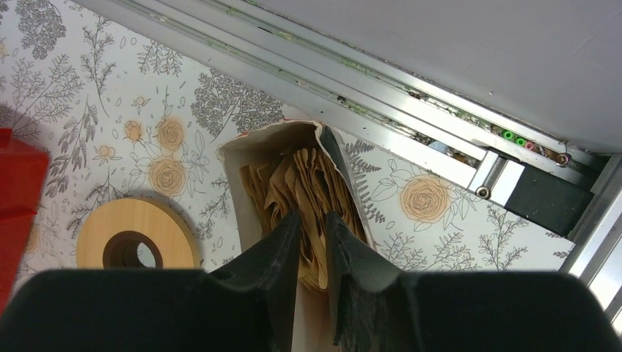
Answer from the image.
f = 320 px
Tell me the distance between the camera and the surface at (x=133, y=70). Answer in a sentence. It's about 0.298 m away.
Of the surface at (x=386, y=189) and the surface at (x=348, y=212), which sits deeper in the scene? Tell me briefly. the surface at (x=386, y=189)
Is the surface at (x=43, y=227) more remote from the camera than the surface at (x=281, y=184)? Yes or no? yes
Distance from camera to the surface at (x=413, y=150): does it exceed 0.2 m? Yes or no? yes
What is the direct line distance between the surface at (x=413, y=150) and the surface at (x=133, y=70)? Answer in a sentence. That's roughly 0.272 m.
